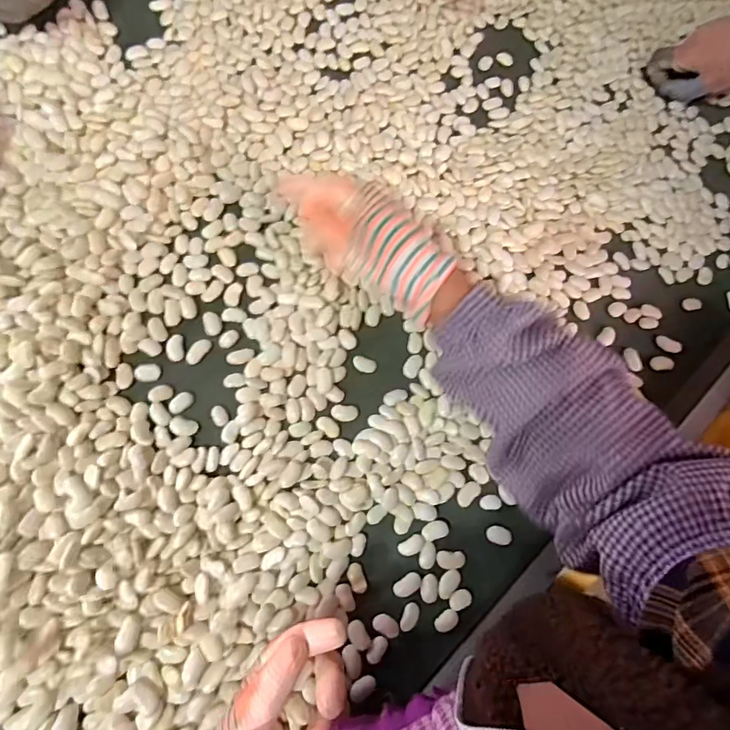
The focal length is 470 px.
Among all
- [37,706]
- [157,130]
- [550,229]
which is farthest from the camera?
[550,229]

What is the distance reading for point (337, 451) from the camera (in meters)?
0.426

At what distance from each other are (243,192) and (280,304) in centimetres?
12.9

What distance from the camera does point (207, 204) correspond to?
47.5 cm

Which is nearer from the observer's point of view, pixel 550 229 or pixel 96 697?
pixel 96 697

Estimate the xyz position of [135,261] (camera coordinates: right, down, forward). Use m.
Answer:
(-0.216, -0.097, 0.446)

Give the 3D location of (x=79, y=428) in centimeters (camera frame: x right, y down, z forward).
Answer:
(-23.6, 5.3, 39.3)

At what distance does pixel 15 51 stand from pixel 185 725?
634mm

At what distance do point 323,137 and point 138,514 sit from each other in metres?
0.406

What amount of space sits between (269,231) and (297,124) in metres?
0.129

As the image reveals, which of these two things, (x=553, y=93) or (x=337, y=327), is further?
(x=553, y=93)

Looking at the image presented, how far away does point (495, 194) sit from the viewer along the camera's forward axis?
0.519 meters

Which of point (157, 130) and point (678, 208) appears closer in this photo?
point (157, 130)

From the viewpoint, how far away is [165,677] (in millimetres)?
353

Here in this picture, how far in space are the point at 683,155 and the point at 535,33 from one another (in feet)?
0.784

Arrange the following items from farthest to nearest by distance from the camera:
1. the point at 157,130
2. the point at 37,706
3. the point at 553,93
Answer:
the point at 553,93 > the point at 157,130 > the point at 37,706

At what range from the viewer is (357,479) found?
0.415 meters

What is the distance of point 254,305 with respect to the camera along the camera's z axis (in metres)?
0.455

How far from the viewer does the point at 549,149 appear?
1.795ft

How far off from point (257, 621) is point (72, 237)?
1.208ft

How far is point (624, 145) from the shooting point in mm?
566

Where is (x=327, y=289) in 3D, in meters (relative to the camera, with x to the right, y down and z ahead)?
(-0.036, -0.073, 0.457)

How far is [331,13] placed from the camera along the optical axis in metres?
0.561
